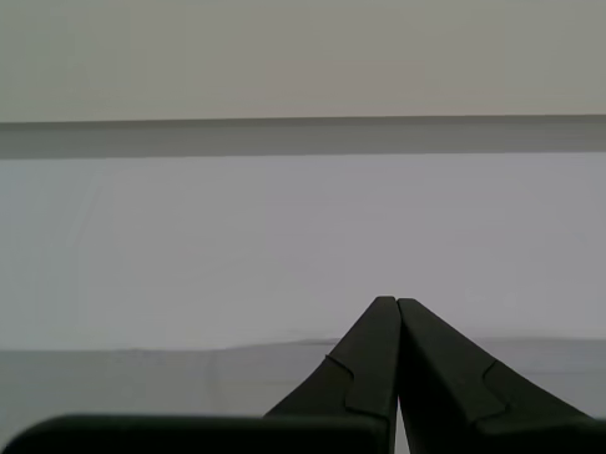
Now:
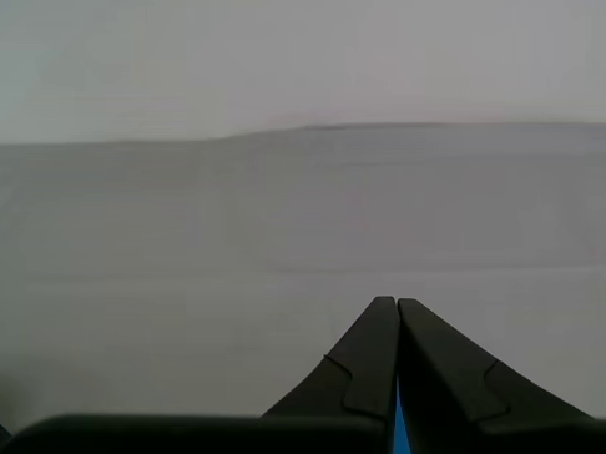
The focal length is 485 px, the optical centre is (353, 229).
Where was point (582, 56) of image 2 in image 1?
[560, 285]
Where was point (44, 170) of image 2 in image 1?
[55, 384]
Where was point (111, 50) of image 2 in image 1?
[138, 275]
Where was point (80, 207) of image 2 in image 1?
hidden
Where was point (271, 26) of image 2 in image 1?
[282, 258]
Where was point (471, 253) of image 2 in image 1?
out of view
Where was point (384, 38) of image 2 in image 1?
[382, 269]
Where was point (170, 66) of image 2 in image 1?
[189, 289]
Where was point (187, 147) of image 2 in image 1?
[195, 363]
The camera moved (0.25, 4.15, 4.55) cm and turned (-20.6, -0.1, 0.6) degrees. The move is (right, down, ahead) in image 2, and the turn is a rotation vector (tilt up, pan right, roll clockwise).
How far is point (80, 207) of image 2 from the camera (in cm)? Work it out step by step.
Match in image 1: hidden, so can't triangulate
Depth ~ 47.7 cm
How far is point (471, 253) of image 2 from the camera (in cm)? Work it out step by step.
Match in image 1: out of view, so can't triangulate
Depth ~ 42.5 cm
